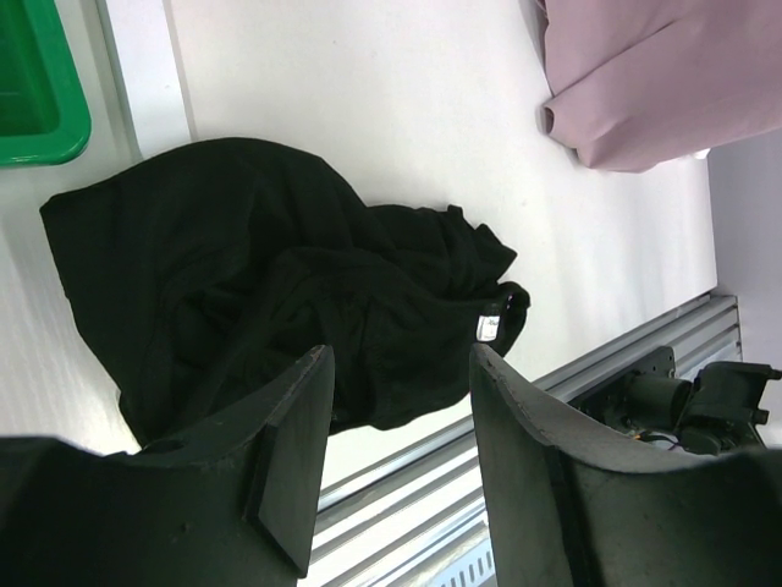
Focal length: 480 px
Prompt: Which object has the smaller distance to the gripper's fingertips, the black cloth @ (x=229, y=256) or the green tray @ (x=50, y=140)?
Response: the black cloth

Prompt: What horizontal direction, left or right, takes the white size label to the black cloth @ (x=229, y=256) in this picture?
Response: left

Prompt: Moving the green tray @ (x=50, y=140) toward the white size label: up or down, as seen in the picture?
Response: down

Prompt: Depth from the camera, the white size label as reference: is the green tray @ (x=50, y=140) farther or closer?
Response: closer

